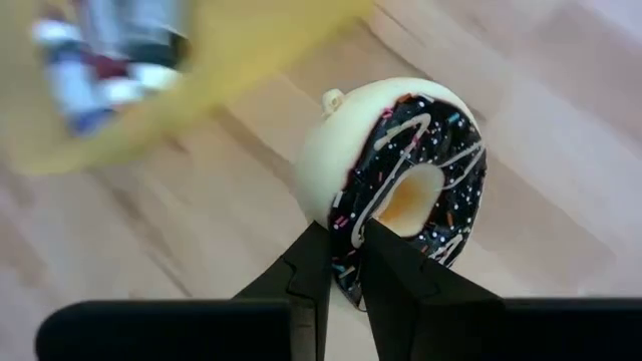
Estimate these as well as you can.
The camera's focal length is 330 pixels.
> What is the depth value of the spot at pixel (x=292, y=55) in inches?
Roughly 8.7 inches
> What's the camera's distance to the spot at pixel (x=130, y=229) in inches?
Roughly 10.4 inches
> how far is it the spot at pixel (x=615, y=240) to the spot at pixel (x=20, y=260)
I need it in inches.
Roughly 18.1 inches
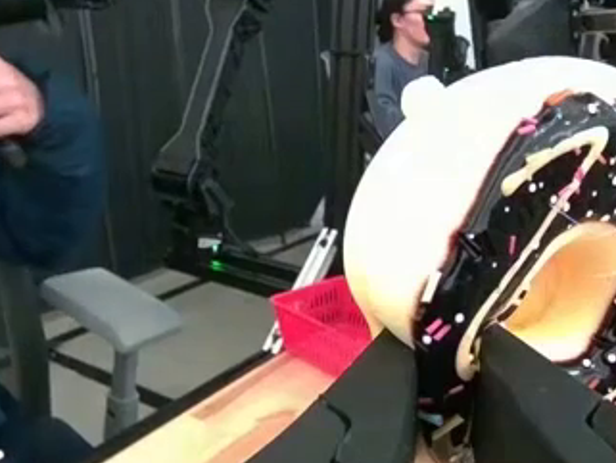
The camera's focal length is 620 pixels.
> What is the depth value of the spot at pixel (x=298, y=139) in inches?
Roughly 141.8 inches
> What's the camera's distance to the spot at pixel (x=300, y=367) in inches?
Roughly 24.5 inches
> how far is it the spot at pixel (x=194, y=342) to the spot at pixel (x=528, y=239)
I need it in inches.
Roughly 100.8 inches
